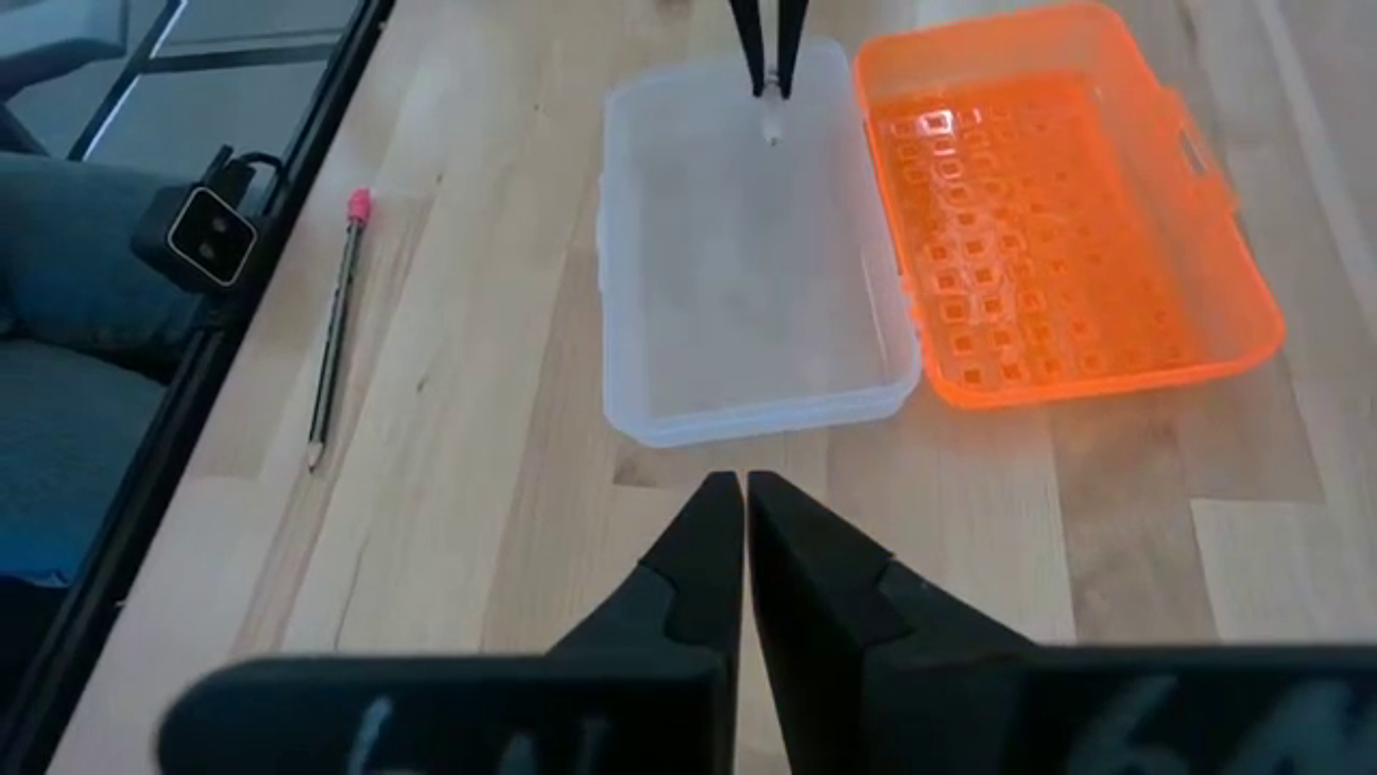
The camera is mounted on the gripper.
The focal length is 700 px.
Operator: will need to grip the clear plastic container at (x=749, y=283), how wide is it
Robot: About 14.8 cm.
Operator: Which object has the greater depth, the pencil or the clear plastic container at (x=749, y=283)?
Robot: The pencil.
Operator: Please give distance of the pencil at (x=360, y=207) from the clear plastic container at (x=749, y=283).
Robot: About 24.7 cm.
